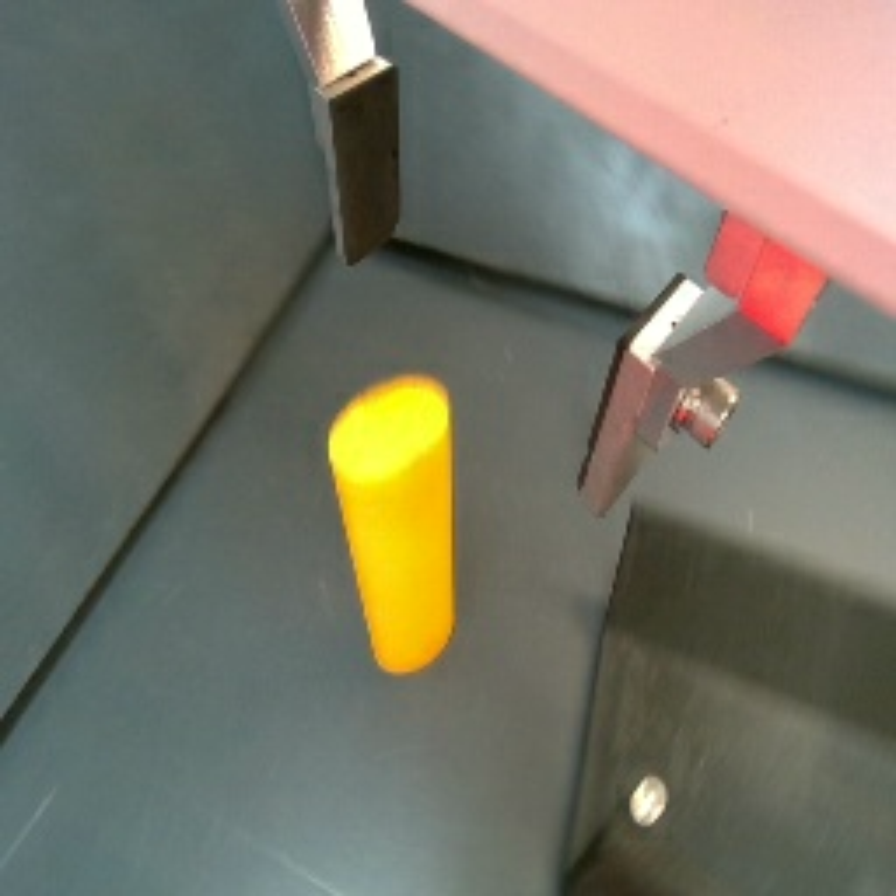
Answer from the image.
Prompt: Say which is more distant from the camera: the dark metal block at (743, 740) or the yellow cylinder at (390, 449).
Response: dark metal block

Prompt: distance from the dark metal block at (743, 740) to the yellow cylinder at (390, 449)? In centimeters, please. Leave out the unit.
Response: 15.6

